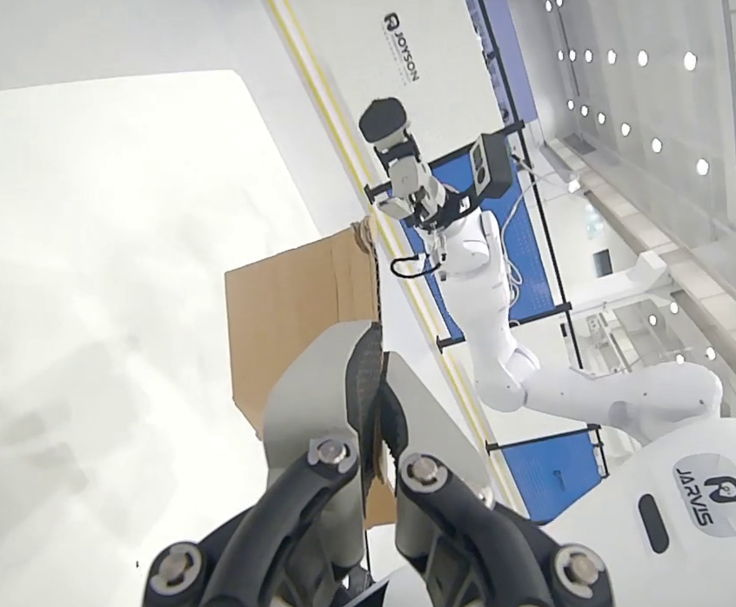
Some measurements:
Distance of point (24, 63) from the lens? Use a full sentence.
Relative to the camera, point (24, 63) sits at a depth of 1080mm.
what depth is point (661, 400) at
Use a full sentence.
The camera is separated from point (661, 400) by 572mm.
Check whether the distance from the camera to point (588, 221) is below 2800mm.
no
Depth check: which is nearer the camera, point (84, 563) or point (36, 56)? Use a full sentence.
Checking point (84, 563) against point (36, 56), the one with less depth is point (84, 563).
